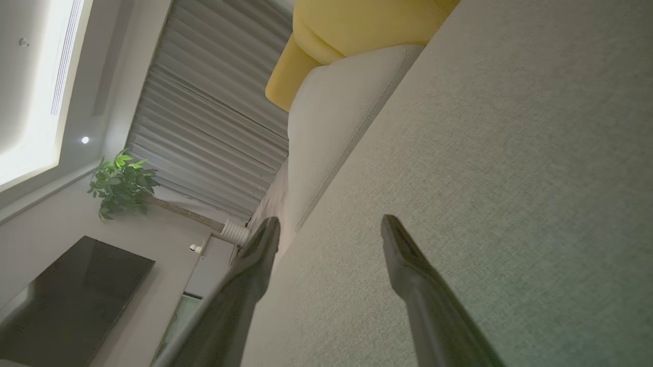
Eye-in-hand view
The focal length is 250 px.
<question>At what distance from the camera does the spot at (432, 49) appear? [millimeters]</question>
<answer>I'd estimate 342 mm.</answer>
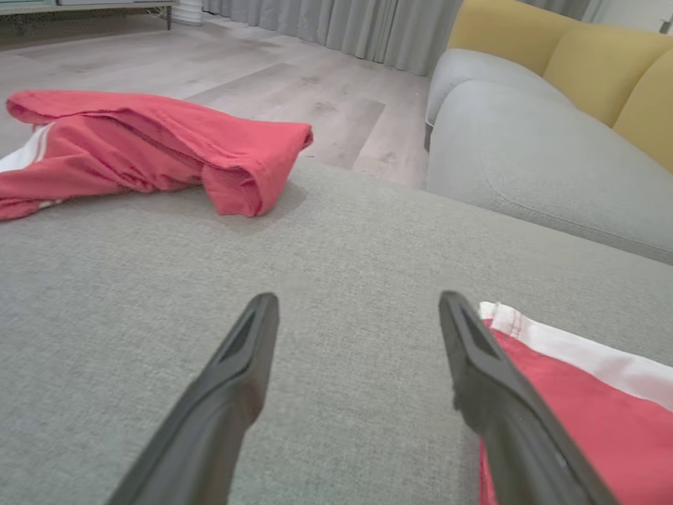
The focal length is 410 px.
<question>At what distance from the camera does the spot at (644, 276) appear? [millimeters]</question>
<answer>I'd estimate 374 mm.</answer>
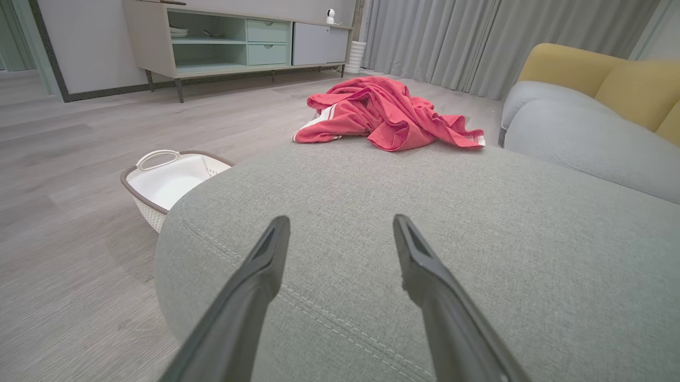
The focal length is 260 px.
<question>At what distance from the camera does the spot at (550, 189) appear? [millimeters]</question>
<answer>I'd estimate 325 mm.</answer>
